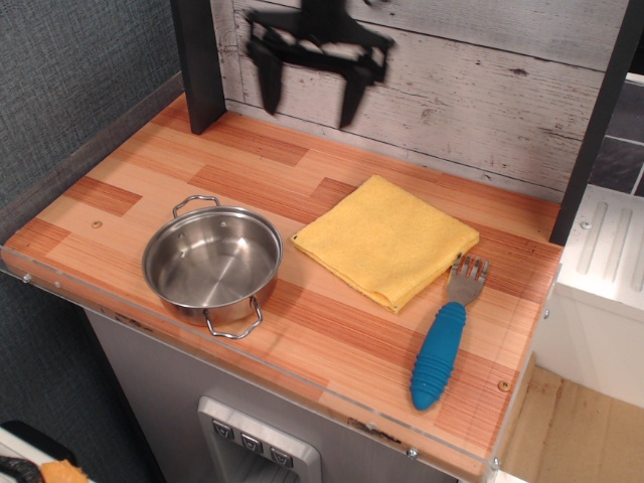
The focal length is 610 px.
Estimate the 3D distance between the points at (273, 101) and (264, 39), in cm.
4.3
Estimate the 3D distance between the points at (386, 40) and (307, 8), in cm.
5.8
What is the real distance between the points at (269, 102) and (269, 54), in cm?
3.7
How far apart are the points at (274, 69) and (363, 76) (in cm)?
6.2
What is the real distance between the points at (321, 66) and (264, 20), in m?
0.049
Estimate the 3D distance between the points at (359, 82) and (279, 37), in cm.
6.7
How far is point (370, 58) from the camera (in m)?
0.413
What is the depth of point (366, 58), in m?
0.413
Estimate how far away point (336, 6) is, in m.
0.387
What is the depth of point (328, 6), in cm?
38.7
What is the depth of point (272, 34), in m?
0.419
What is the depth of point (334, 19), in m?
0.393
